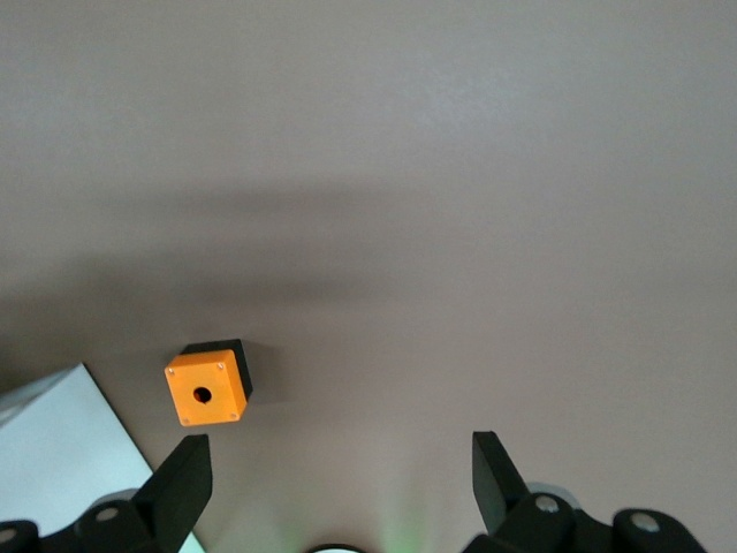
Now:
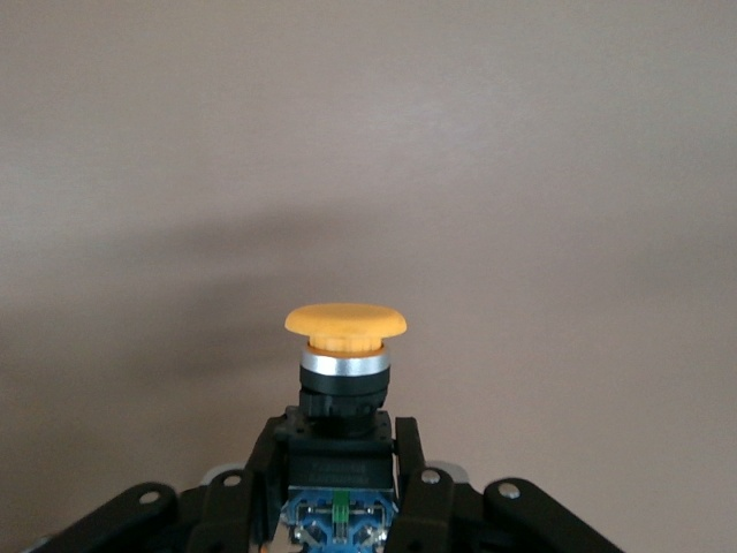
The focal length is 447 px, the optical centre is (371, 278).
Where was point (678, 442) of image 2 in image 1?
[593, 362]
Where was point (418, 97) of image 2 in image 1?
[418, 44]
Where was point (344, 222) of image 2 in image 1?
[347, 140]
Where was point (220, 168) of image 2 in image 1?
[254, 83]
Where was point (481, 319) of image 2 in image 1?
[446, 235]
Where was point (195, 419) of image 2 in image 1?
[210, 285]
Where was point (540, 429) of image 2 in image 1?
[483, 333]
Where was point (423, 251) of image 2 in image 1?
[406, 173]
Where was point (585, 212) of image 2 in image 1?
[541, 158]
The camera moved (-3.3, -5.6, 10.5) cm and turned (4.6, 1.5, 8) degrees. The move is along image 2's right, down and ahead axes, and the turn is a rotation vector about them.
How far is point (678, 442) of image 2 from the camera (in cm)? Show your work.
In image 1: (593, 362)
Lens distortion: small
With the camera's turn undone = (593, 362) rotated by (-4.6, -1.5, -8) degrees = (594, 367)
Shift in x = 594 - 678 = -84 px
Pixels from centre = 594 - 371 = 223 px
Depth = (focal length × move right - pixels from centre × move ahead) / shift = (447 × (-3.3) - 223 × 10.5) / (-84) = (-1475.1 - 2341.5) / (-84) = -3816.6 / (-84) = 45.4 cm
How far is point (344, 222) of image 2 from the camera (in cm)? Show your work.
In image 1: (347, 140)
Lens distortion: small
With the camera's turn undone = (347, 140) rotated by (-4.6, -1.5, -8) degrees = (320, 183)
Shift in y = 183 - 222 = -39 px
Pixels from centre = 183 - 278 = -95 px
Depth = (focal length × move down - pixels from centre × move ahead) / shift = (447 × (-5.6) - (-95) × 10.5) / (-39) = (-2503.2 - (-997.5)) / (-39) = -1505.7 / (-39) = 38.6 cm
